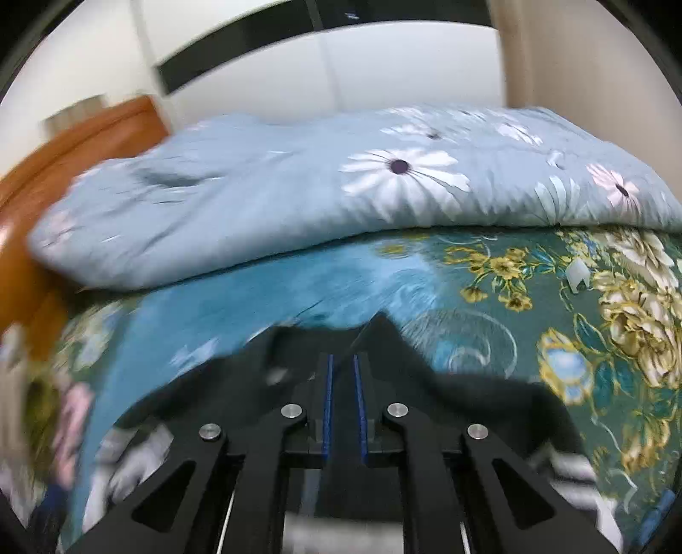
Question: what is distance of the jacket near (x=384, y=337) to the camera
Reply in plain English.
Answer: Looks like 23.2 cm.

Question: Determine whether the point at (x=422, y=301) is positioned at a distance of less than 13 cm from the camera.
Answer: Nope

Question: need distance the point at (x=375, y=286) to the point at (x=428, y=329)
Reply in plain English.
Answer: About 9.0 cm.

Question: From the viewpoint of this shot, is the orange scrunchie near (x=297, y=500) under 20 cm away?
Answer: I don't see the orange scrunchie anywhere in the frame.

